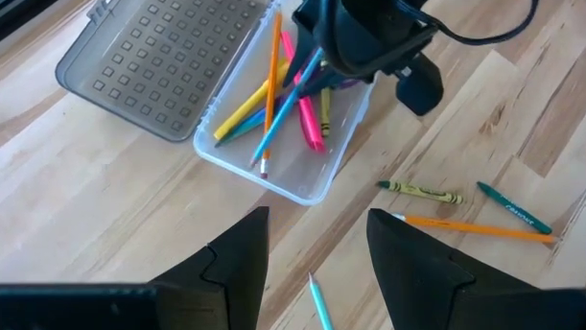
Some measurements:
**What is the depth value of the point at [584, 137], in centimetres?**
About 35.5 cm from the camera.

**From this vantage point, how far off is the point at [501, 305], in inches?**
That's 1.9 in.

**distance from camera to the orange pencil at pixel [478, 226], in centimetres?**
About 31.6 cm from the camera.

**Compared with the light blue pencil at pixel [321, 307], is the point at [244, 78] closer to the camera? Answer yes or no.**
no

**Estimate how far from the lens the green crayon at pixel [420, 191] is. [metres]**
Around 0.320 m.

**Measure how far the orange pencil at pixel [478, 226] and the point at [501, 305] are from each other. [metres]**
My estimate is 0.315 m.

